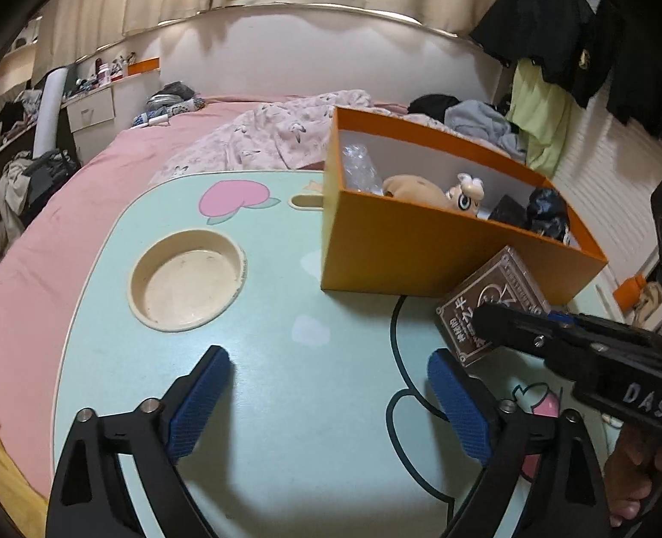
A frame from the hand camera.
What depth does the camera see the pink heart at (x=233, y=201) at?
It's 186 millimeters away.

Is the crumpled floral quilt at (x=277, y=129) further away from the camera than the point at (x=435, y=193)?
Yes.

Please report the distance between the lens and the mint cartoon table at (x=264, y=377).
Around 109 millimeters.

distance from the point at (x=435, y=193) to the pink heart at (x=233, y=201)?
Looks like 152 millimeters.

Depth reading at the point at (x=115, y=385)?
The camera is 86 millimeters from the point at (x=115, y=385).

